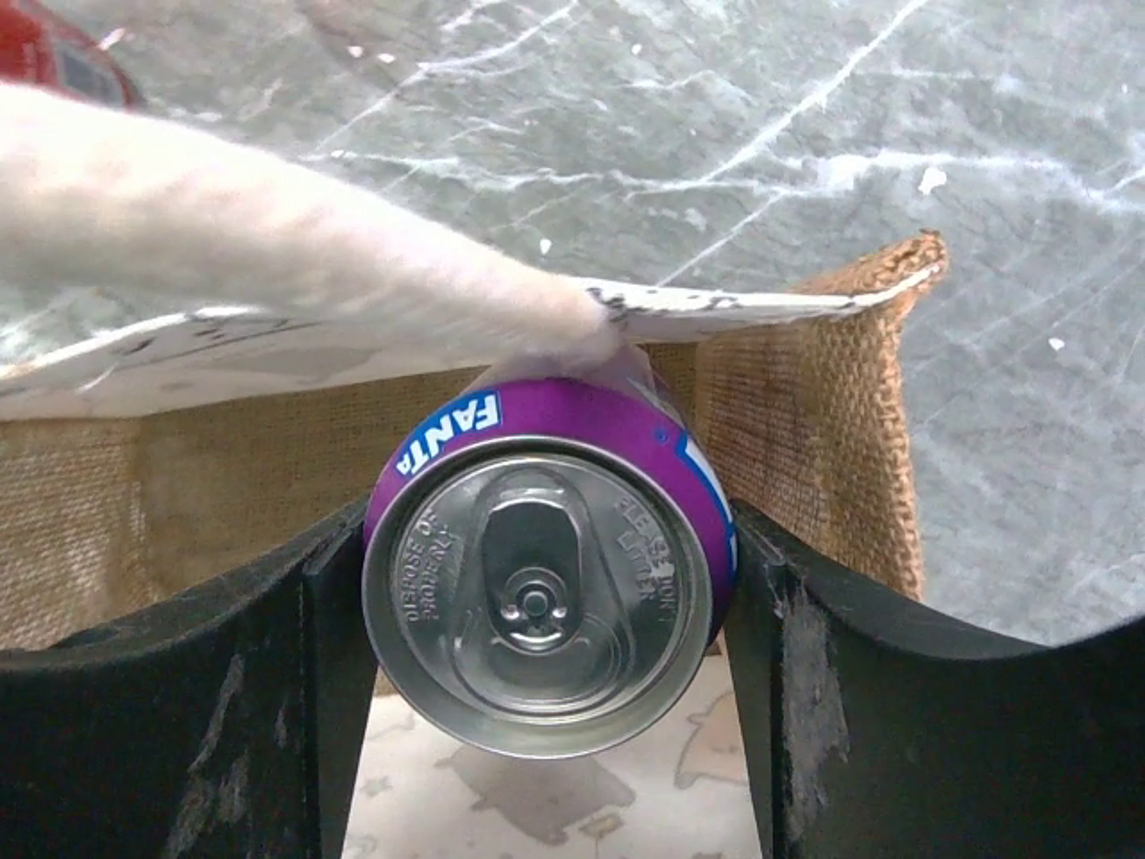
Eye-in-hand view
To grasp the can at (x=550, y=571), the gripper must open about 0.062 m.
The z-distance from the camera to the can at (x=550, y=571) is 0.110 m.
